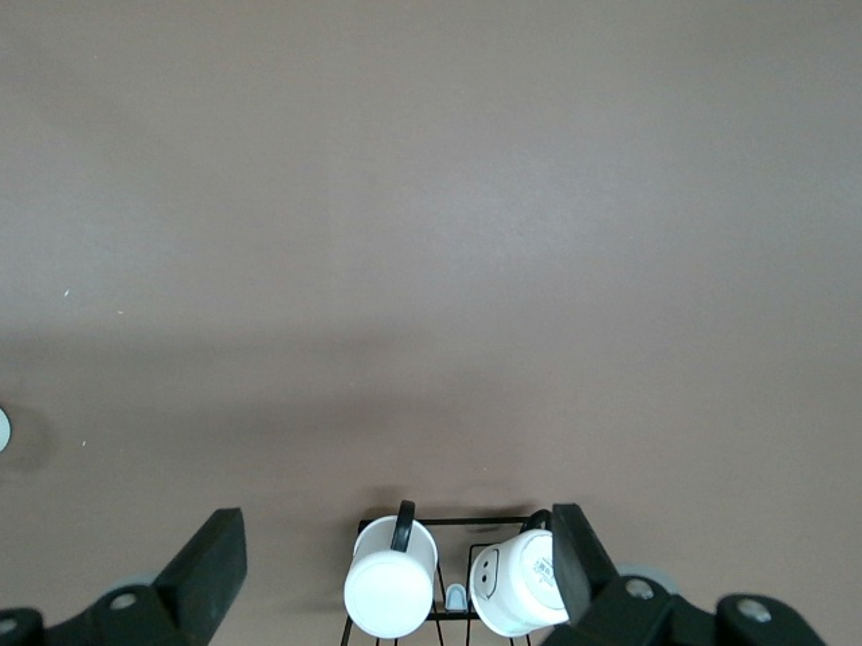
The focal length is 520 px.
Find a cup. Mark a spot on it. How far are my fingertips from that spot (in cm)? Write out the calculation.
Where the fingertips would meet: at (400, 514), depth ≈ 16.4 cm
Cup: at (391, 578), depth ≈ 50.5 cm
Forward = object depth - fingertip depth = 50.5 - 16.4 = 34.1 cm
Right of the fingertips ≈ -3.1 cm
Down from the fingertips ≈ 18.7 cm
Straight-line distance = √(forward² + right² + down²) = √(34.1² + (-3.1)² + 18.7²) = 39.0 cm
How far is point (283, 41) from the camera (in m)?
0.575
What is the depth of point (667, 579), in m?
0.659
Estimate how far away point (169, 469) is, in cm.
64.1
